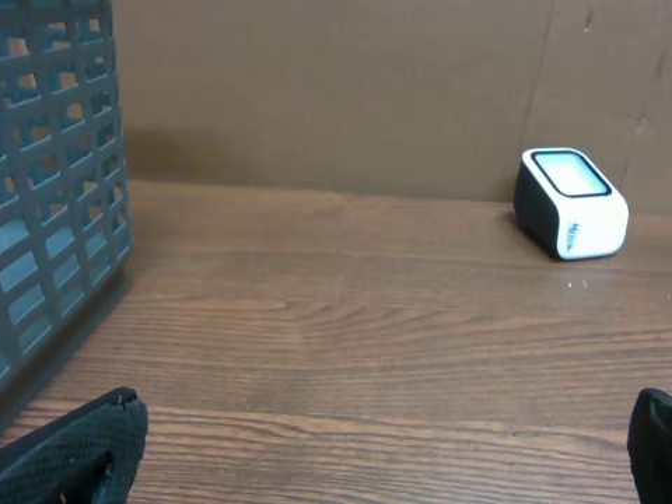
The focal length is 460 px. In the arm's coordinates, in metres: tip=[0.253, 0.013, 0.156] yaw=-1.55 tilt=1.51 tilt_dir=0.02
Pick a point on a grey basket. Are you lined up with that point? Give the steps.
Grey basket: at (31, 200)
Spot straight below the gripper: below the picture
Error right in the picture ≈ -0.197 m
Error up in the picture ≈ 0.168 m
Picture right, in the arm's axes = (cos(yaw), sin(yaw)) = (cos(-1.55), sin(-1.55)) = (0.021, -1.000)
Picture up, in the arm's axes = (-sin(yaw), cos(yaw)) = (1.000, 0.021)
Move = error right * picture right + error up * picture up = -0.197 * (0.021, -1.000) + 0.168 * (1.000, 0.021) = (0.164, 0.201) m
New position = tip + move = (0.253, 0.013) + (0.164, 0.201) = (0.417, 0.214) m
Distance to move = sqrt(0.164^2 + 0.201^2) = 0.259 m
Lined up (within 0.02 m)? 0.259 >= 0.02, so no
